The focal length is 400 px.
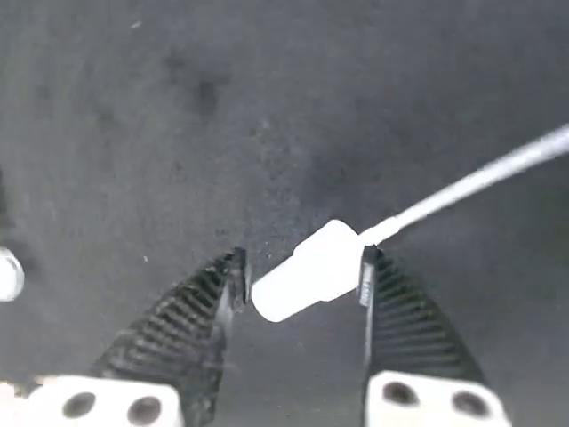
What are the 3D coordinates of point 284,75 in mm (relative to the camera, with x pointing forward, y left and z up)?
(122, -2, 40)

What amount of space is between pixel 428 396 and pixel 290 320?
0.101 meters

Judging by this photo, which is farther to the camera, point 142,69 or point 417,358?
point 142,69

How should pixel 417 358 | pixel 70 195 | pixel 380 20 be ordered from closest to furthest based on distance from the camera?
pixel 417 358 < pixel 380 20 < pixel 70 195

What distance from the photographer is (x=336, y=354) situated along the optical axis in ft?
0.590

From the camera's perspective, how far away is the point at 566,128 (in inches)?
4.86

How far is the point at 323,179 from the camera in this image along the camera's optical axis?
13.9cm

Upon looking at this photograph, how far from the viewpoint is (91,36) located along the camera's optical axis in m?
0.121

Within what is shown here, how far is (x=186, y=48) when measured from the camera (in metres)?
0.121

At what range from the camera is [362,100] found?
12.5 cm

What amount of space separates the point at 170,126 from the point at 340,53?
0.195 ft

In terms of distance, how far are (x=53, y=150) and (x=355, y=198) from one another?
10.8 centimetres

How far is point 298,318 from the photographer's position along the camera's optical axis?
0.172 meters

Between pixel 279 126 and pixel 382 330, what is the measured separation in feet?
0.232

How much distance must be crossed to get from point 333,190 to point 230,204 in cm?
3.8

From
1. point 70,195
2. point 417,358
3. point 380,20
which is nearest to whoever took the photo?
point 417,358

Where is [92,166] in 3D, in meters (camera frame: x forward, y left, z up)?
(0.145, 0.067, 0.015)

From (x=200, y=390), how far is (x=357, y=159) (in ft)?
0.279

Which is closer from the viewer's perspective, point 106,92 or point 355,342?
point 106,92

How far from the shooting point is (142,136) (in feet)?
0.451

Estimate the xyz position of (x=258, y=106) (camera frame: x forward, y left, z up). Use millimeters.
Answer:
(128, 7, 32)

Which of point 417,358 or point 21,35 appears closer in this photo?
point 417,358

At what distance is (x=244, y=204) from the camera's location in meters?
0.148
